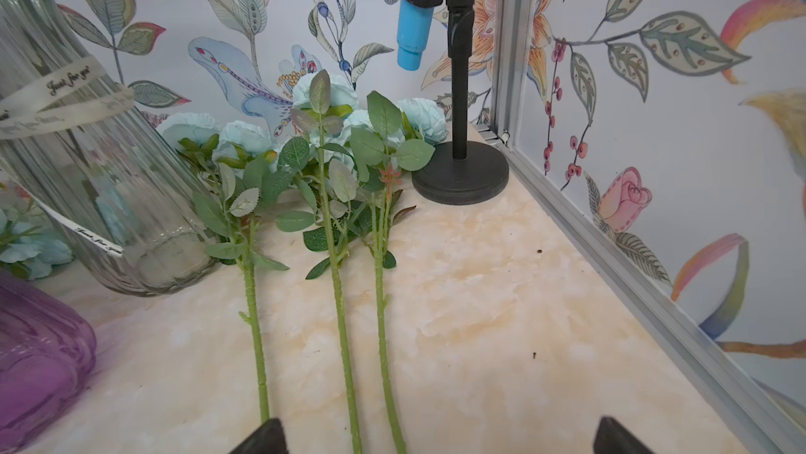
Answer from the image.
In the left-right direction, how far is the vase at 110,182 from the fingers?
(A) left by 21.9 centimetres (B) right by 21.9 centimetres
A
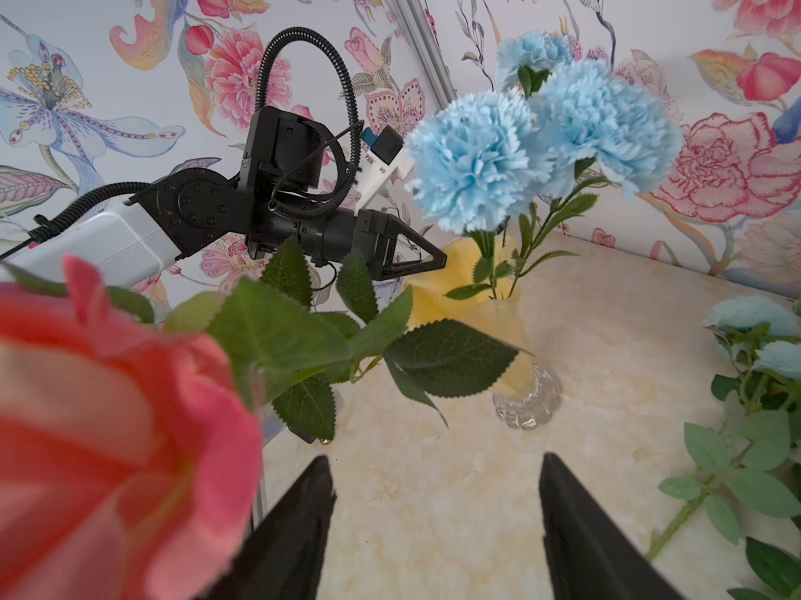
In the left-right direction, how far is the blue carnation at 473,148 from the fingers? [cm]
right by 2.0 centimetres
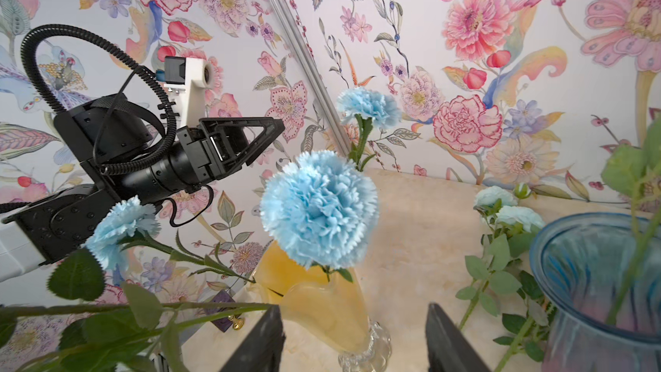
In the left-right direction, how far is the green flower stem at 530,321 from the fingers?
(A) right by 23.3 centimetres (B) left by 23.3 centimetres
A
